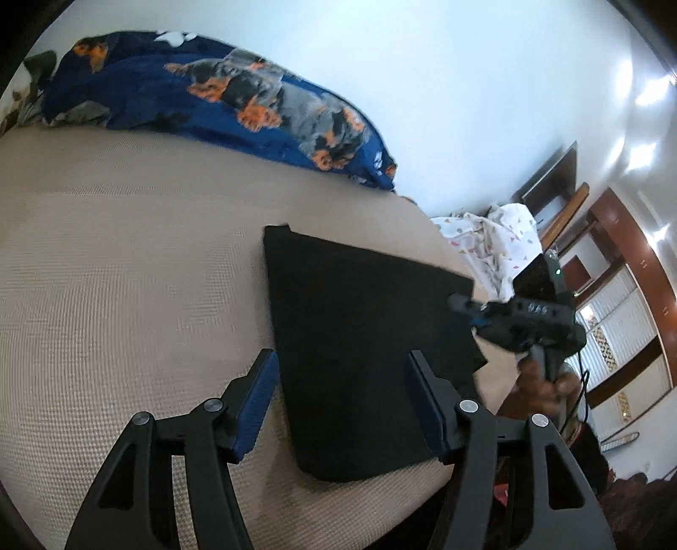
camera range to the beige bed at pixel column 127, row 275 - 16.6 cm
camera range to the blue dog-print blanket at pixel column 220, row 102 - 31.3 cm
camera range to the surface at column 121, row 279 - 16.1 cm
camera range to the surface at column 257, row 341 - 21.3 cm
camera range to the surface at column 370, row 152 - 55.7 cm
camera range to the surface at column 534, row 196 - 113.7 cm
